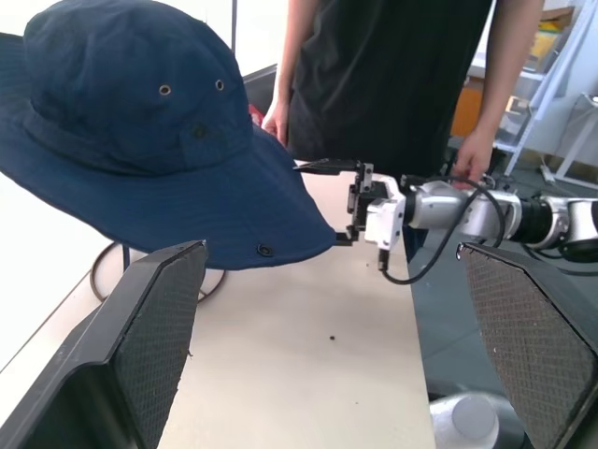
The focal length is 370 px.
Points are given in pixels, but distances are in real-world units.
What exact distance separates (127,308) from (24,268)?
50.3cm

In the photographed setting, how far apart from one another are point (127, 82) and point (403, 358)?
371mm

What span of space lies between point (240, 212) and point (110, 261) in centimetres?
30.2

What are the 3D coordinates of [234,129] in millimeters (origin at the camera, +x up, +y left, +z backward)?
(79, 53, -304)

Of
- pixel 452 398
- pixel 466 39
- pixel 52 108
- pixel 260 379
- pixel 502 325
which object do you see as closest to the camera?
pixel 502 325

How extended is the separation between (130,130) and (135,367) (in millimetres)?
227

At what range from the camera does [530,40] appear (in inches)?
28.49

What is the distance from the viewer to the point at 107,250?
501mm

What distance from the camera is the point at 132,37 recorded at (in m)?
0.241

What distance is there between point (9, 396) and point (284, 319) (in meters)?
0.272

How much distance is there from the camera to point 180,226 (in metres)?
0.242

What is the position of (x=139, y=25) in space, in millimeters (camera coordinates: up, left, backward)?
(135, 108, -245)

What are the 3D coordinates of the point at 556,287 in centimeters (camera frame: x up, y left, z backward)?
(-1.2, -5.1, -7.2)

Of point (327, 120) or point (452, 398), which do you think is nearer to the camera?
point (452, 398)

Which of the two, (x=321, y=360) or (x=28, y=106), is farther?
(x=321, y=360)

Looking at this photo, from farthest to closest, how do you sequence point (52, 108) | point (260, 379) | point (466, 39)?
point (466, 39), point (260, 379), point (52, 108)

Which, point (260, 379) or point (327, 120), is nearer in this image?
point (260, 379)

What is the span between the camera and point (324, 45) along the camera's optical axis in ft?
2.621

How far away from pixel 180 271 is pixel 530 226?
0.462m

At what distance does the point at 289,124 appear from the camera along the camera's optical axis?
0.913m

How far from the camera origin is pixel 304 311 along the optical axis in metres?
0.444

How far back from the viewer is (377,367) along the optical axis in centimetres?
39.3

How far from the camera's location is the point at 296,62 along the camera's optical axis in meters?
0.840
